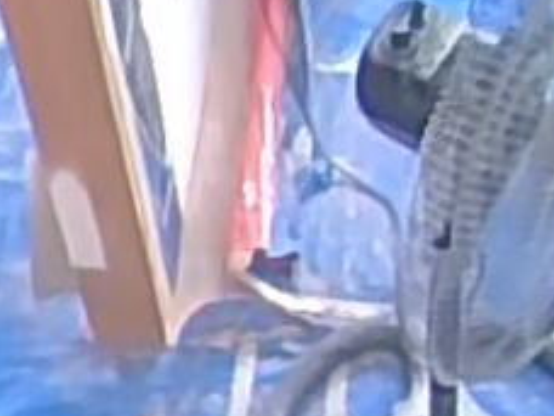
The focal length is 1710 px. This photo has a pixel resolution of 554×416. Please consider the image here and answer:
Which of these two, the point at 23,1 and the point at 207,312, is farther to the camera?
the point at 207,312

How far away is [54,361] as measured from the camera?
2.17 meters

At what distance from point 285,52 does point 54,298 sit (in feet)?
1.58

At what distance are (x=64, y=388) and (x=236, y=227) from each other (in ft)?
0.99

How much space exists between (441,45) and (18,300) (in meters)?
0.96

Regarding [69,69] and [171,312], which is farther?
[171,312]

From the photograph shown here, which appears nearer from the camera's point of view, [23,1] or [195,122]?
[23,1]

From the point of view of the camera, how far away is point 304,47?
242.2cm

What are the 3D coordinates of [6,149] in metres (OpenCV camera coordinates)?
(-0.370, -0.080, 2.353)

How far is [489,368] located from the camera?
157.8 cm

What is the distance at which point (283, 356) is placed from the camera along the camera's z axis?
2104 millimetres

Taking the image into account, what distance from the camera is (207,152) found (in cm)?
235.8

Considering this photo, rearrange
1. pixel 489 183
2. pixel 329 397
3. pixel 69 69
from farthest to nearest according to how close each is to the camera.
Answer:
pixel 329 397 → pixel 69 69 → pixel 489 183

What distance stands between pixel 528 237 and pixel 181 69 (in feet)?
3.10

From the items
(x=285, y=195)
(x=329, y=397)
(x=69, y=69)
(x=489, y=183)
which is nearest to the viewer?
(x=489, y=183)

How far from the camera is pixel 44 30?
174.1 cm

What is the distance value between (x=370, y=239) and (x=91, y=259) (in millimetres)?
388

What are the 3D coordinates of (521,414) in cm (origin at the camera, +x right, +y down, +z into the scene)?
(29.8, 25.2, 208.3)

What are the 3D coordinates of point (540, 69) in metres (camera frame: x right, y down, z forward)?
(0.227, -0.119, 1.476)

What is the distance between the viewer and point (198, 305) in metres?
2.12

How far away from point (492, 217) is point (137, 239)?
0.60 metres

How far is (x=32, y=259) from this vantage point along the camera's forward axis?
7.449 ft

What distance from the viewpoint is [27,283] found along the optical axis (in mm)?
2250
